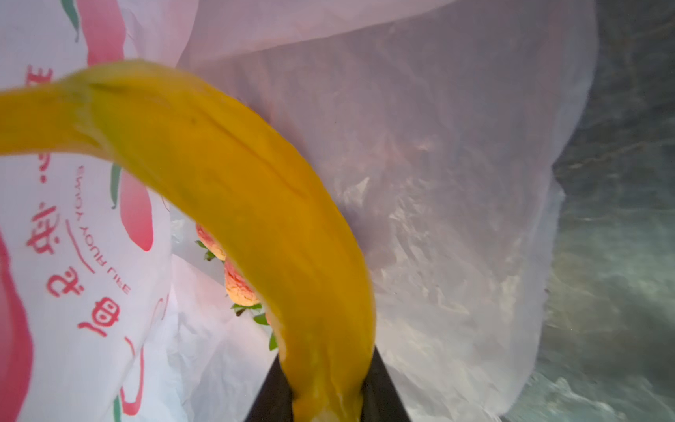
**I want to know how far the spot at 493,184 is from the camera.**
Approximately 0.111 metres

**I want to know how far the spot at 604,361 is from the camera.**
Approximately 0.110 metres

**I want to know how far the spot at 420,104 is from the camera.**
Approximately 0.118 metres

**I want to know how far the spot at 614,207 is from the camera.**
Approximately 0.092 metres

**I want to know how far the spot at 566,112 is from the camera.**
Approximately 0.090 metres

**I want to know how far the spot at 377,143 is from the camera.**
Approximately 0.138 metres

